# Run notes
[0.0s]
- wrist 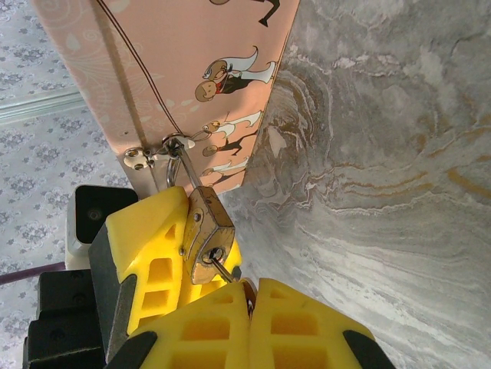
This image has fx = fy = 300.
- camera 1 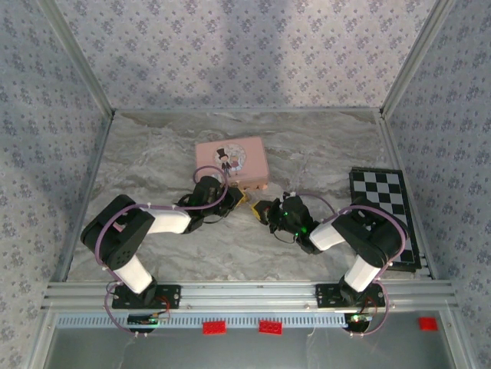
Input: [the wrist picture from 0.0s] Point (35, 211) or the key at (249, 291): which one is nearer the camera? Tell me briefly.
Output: the key at (249, 291)
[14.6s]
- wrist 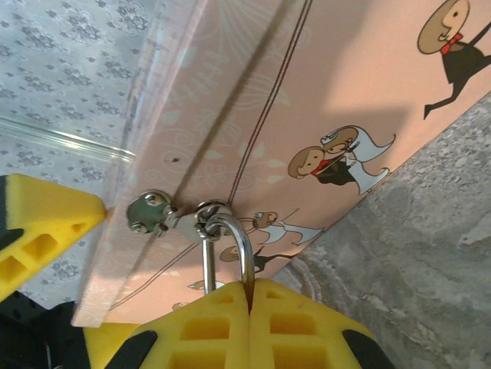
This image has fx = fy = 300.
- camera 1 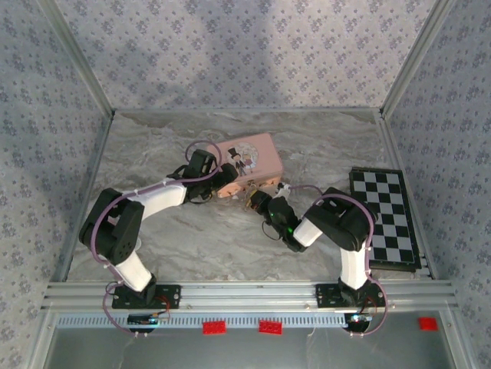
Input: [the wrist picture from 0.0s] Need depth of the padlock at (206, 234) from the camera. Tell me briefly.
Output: Estimated at 10.5 cm.
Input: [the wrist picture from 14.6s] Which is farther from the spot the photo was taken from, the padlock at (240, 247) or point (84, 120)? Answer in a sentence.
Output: It would be point (84, 120).
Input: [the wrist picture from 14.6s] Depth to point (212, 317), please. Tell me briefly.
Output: About 7.1 cm.
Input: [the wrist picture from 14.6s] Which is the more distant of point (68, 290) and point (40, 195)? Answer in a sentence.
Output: The farther one is point (68, 290).
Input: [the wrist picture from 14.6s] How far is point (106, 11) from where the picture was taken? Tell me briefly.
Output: Looks like 44.7 cm.
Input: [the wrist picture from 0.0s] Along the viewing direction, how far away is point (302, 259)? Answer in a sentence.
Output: That's 19.4 cm.
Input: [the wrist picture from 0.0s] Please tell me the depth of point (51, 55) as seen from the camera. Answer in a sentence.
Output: The depth is 59.4 cm.
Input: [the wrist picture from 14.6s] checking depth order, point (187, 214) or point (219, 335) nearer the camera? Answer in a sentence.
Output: Point (219, 335) sits closer.
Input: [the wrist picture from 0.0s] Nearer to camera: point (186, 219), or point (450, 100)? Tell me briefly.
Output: Point (450, 100), by the look of it.
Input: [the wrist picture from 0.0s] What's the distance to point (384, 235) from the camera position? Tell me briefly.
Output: Roughly 10.9 cm from the viewpoint.
